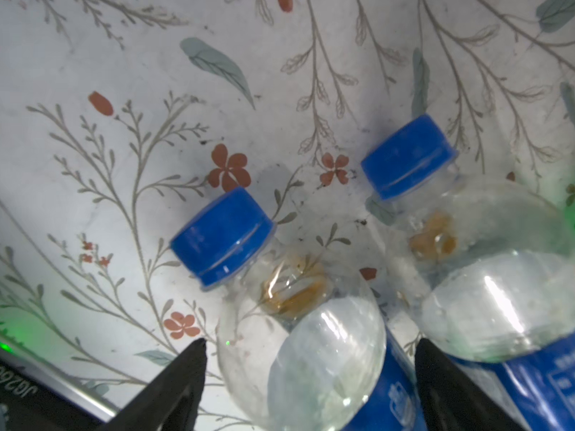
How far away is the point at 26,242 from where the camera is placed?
11.3 cm

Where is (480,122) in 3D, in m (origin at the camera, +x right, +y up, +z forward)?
(0.089, 0.040, 0.103)

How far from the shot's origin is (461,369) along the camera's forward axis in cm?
7.6

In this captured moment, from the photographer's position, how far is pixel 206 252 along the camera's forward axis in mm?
76

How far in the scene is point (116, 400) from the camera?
0.455 feet

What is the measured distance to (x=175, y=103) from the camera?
9.9 cm

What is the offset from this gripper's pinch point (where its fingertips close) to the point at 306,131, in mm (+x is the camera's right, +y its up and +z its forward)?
(0, 84, 9)

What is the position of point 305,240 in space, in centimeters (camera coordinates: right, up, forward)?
(0.9, -1.1, 11.7)

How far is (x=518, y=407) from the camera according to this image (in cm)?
6.7

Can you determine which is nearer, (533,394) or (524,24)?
(533,394)

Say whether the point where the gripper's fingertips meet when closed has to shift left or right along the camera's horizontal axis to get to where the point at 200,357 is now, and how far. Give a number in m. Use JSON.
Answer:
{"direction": "left", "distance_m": 0.040}

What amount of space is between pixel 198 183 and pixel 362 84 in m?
0.080

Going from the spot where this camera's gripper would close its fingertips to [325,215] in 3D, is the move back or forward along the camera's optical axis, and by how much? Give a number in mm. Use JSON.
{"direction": "forward", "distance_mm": 20}

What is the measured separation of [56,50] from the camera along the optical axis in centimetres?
9.4

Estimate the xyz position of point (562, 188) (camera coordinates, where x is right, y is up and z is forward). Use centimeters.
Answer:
(14.4, 1.3, 11.4)

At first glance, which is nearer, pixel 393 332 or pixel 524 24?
pixel 524 24

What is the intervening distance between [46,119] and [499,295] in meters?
0.165

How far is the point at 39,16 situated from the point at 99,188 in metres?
0.056

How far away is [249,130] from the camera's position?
0.102 metres

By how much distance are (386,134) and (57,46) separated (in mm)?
127

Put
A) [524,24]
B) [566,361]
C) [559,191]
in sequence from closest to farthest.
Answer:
[566,361] < [524,24] < [559,191]

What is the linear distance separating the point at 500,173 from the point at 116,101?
0.563 ft

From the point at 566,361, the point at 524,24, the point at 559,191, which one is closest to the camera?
the point at 566,361

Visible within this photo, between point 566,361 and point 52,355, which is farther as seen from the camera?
point 52,355

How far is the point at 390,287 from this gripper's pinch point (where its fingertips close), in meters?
0.059

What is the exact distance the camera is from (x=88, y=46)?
0.307 feet
